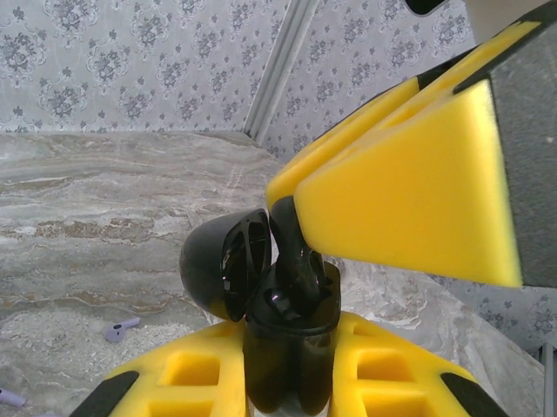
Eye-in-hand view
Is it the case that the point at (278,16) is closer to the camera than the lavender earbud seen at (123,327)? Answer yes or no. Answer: no
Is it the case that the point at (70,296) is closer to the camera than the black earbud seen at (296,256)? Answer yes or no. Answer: no
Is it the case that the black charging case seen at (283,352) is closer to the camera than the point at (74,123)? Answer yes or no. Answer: yes
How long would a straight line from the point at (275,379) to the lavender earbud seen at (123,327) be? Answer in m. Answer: roughly 0.267m
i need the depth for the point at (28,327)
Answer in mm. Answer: roughly 268mm
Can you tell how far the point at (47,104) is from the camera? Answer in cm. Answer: roughly 49.7cm
